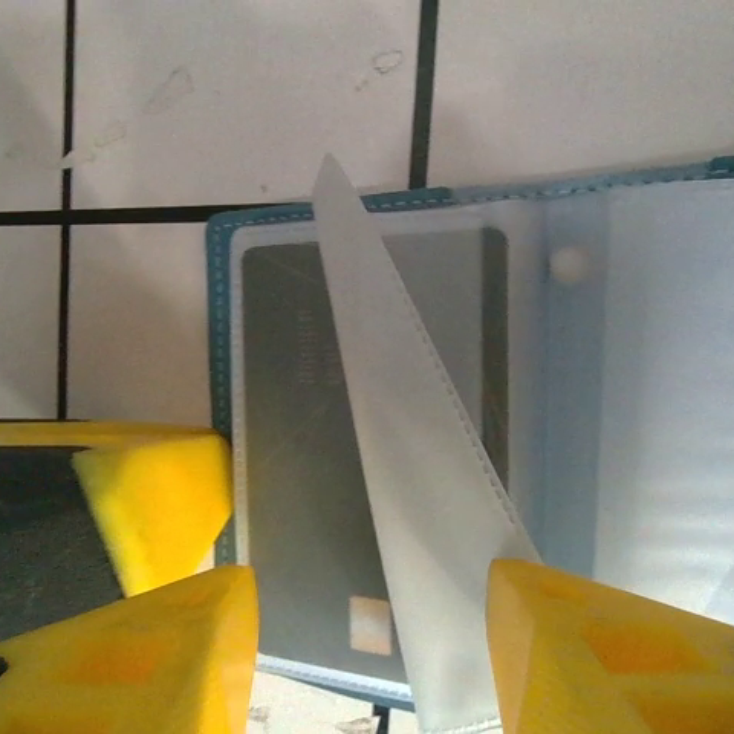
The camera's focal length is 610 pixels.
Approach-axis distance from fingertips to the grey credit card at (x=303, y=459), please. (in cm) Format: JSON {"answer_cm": 3.2}
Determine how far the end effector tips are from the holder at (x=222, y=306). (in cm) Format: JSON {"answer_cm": 7.5}
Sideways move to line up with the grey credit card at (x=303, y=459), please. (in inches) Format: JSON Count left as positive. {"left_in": 0.5}
